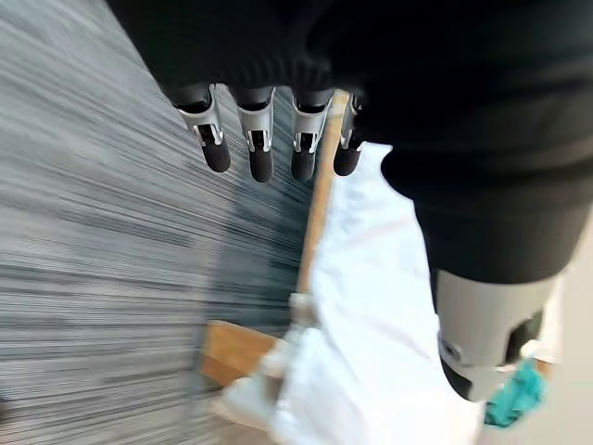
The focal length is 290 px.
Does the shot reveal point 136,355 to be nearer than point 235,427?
Yes

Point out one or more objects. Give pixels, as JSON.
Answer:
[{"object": "teal garment", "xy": [514, 398]}]

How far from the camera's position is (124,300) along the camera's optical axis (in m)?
0.58

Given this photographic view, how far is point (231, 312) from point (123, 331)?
0.26 metres

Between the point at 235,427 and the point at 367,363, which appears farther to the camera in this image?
the point at 235,427

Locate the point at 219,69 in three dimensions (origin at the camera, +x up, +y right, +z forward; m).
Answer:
(0.043, -0.021, 0.073)

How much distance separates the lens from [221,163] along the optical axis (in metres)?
0.16

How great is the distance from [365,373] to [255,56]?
18.90 inches

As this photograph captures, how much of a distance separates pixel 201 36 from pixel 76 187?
0.59m

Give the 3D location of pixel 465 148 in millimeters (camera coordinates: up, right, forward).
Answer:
(17, 31, 55)

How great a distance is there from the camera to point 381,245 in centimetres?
52.9

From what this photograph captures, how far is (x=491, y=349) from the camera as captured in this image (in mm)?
88

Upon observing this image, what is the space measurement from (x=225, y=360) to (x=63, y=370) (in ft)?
0.98

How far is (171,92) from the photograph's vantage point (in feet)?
0.30

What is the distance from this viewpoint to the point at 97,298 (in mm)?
547

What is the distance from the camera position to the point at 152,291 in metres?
0.62

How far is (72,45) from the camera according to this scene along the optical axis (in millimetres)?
493

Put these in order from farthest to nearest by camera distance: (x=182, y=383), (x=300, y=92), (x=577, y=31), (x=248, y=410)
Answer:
1. (x=182, y=383)
2. (x=248, y=410)
3. (x=300, y=92)
4. (x=577, y=31)
